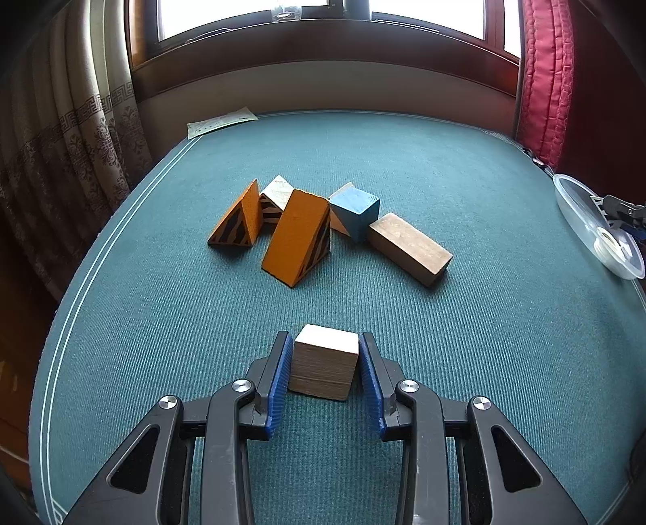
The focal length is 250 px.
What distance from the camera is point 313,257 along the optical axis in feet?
0.53

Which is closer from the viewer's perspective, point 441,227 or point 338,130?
point 441,227

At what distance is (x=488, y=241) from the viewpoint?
0.19 m

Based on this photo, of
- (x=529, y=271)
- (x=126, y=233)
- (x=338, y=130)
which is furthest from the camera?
(x=338, y=130)

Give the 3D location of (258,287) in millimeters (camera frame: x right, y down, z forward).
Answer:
(-42, 9, 158)

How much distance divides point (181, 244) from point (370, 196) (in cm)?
16.0

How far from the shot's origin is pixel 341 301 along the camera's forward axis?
0.15 meters

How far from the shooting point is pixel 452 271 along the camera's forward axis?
0.538 feet

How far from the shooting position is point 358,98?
18.85 inches

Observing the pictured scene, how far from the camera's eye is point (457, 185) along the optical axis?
0.808ft

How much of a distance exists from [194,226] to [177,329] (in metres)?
0.11

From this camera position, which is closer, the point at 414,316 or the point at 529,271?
the point at 414,316

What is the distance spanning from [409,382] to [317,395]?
0.174ft

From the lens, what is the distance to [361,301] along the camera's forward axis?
0.15 metres

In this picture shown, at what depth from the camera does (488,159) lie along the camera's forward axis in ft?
1.03

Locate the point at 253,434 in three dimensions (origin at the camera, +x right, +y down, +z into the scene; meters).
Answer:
(-0.022, 0.051, 0.064)

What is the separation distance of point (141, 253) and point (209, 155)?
20.6 centimetres
